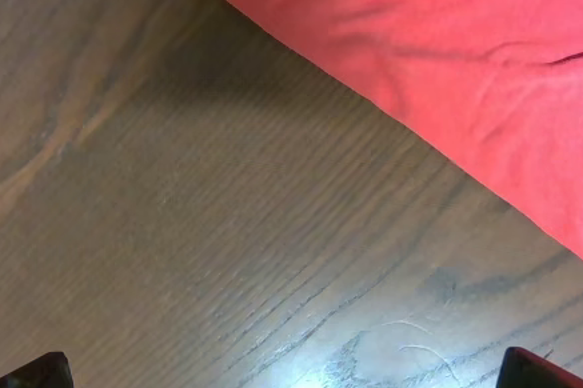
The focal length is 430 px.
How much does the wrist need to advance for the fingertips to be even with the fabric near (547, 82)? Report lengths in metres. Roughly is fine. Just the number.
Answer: 0.15
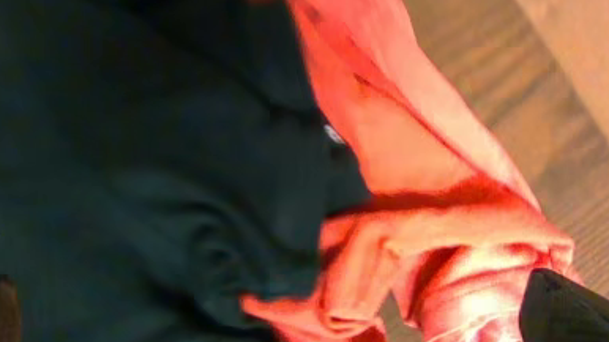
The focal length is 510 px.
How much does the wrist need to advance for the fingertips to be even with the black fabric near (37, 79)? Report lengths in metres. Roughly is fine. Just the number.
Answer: 0.12
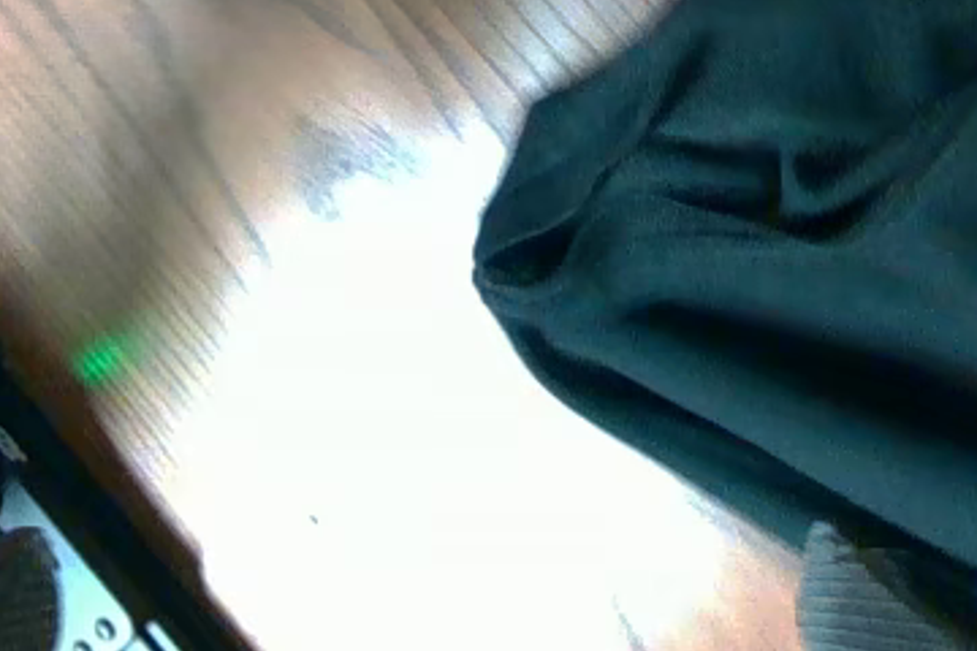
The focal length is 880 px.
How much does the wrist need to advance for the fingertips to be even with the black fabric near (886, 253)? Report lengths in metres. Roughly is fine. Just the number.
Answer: 0.11
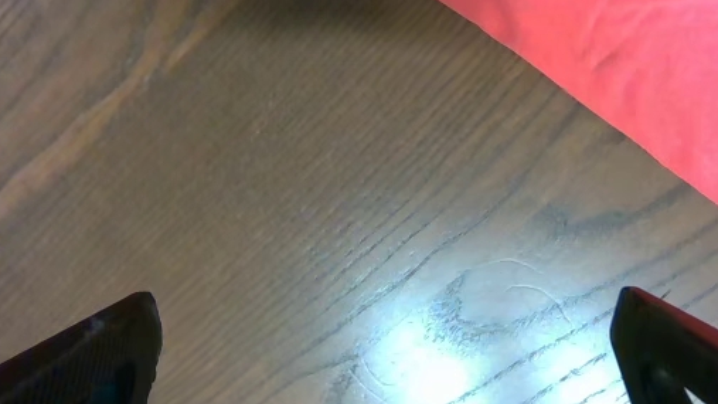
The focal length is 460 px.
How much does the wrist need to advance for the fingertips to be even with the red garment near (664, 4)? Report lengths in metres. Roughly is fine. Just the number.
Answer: 0.15
